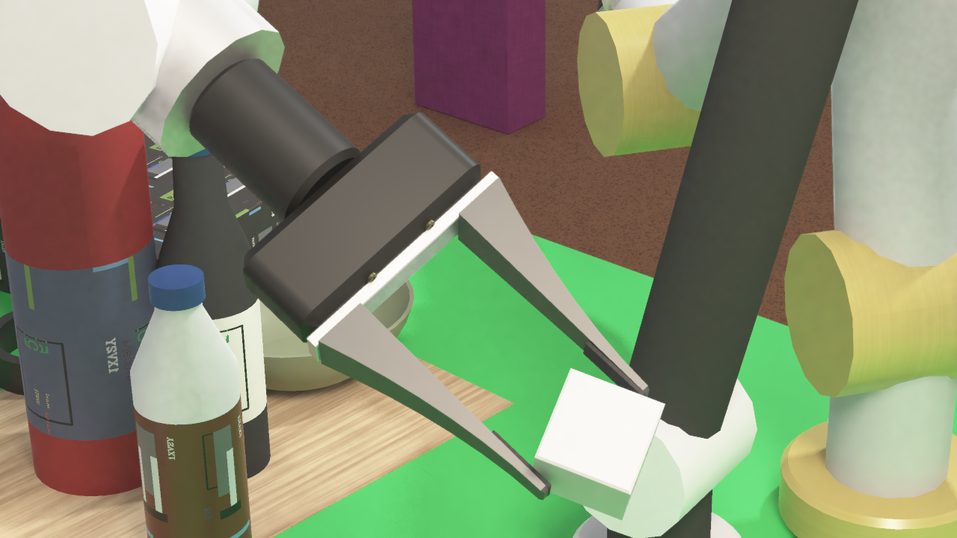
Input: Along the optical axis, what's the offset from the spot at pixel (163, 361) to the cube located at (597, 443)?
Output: About -0.9 feet.
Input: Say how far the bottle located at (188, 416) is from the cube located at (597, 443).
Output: Straight line: 1.2 feet.
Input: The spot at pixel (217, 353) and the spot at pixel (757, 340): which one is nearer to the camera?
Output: The nearer one is the spot at pixel (217, 353).
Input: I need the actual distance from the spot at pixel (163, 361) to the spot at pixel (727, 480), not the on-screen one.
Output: The distance is about 1.2 feet.
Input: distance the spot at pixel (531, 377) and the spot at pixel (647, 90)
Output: They're about 0.7 feet apart.
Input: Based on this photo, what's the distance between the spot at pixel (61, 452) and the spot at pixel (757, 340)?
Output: Around 1.6 feet.
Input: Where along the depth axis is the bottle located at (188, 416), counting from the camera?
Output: Its depth is about 3.6 feet.
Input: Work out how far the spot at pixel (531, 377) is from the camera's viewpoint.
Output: Roughly 4.5 feet.
